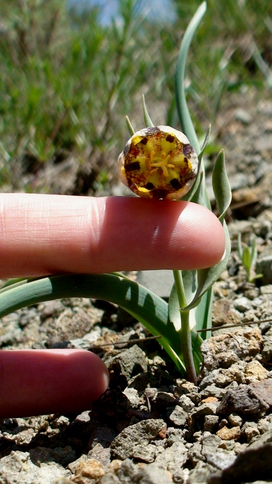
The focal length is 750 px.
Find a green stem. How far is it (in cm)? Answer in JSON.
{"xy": [185, 329], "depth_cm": 16.6}
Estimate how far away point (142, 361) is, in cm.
18.4
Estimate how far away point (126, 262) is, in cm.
15.7
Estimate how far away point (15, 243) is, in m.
0.16
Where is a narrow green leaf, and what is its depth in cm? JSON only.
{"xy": [211, 272], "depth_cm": 16.1}
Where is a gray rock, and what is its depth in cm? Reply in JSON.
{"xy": [230, 349], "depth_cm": 17.3}
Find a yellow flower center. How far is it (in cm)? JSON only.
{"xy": [158, 163], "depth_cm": 14.7}
